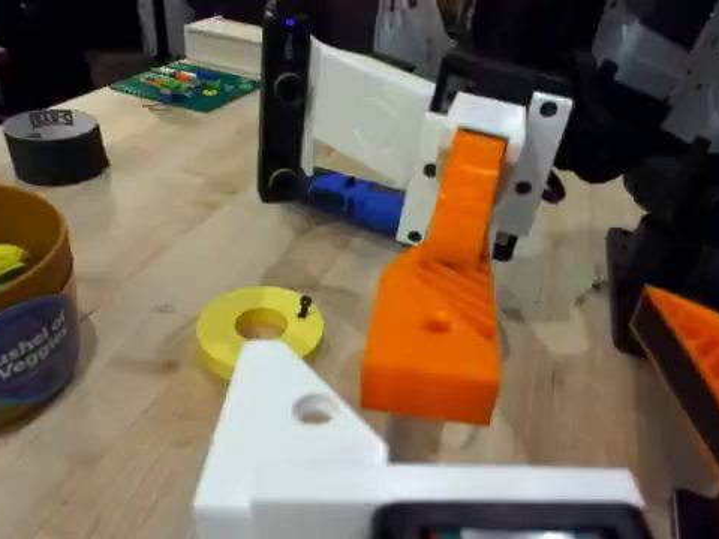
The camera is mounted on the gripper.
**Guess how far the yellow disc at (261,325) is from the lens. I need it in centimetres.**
roughly 40.8 cm

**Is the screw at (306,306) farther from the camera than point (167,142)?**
no

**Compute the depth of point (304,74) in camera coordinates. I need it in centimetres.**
roughly 34.3 cm

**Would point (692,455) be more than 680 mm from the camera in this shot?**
no

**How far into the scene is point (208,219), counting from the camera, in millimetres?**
roughly 532 mm

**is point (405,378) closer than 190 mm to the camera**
yes

